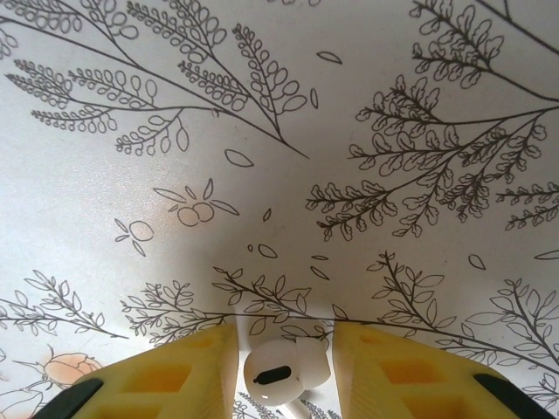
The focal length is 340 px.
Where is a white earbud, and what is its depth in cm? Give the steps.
Position in the image: (282, 368)
Endpoints: (249, 353), (318, 385)
Span in the image = sqrt((318 - 249)^2 + (385 - 353)^2) = 76 px
Real span: about 2.0 cm
Distance from the camera = focal length * real span / span in the image = 340 * 2.0 / 76 = 8.9 cm
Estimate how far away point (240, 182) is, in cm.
7.6
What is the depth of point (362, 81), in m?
0.07
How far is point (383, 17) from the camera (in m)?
0.06
